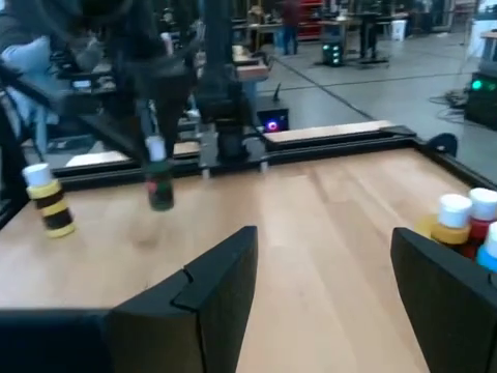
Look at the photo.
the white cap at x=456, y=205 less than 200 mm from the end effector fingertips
No

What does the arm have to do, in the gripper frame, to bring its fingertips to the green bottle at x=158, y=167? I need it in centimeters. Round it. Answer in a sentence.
The fingertips will meet the green bottle at x=158, y=167 after a gripper-frame move of 19 cm left, 7 cm down and 31 cm forward.

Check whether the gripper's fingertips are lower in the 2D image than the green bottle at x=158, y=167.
Yes.

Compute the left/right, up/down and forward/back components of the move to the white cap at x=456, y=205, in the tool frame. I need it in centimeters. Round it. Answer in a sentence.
The TCP reaches the white cap at x=456, y=205 after a tool-frame translation of 13 cm right, 7 cm down and 18 cm forward.

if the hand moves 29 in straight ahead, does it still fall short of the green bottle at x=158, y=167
No

